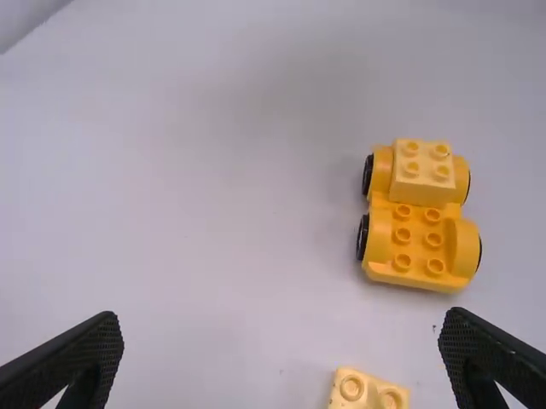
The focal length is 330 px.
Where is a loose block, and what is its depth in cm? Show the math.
Location: (367, 393)
Opposite edges: (331, 388), (405, 388)
Size in the image = 405 − 331 = 74 px
Actual size ≈ 3.1 cm
Depth = focal length × actual size / size in the image = 330 × 3.1 / 74 = 13.8 cm
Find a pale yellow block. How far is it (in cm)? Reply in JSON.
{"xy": [422, 175], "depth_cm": 18.3}
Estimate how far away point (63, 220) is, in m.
0.225
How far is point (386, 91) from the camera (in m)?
0.289
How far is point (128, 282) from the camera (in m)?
0.197
